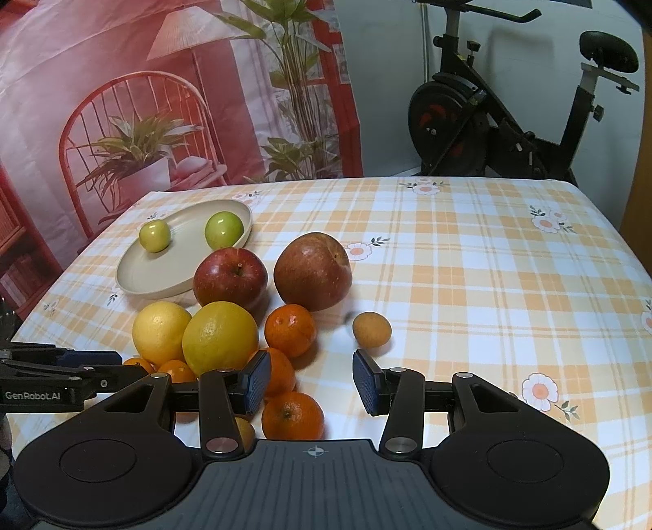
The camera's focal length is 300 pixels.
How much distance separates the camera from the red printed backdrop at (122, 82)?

Approximately 49.2 centimetres.

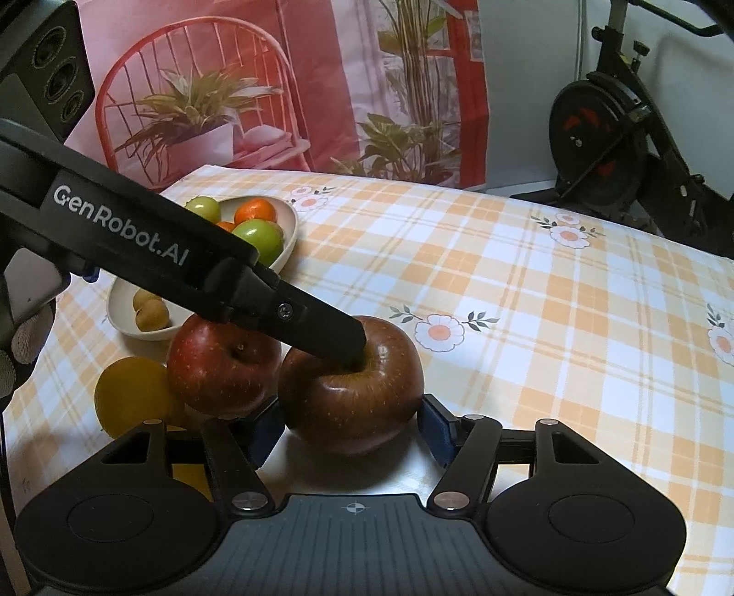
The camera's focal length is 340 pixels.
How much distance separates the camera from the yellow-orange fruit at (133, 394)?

Approximately 15.7 centimetres.

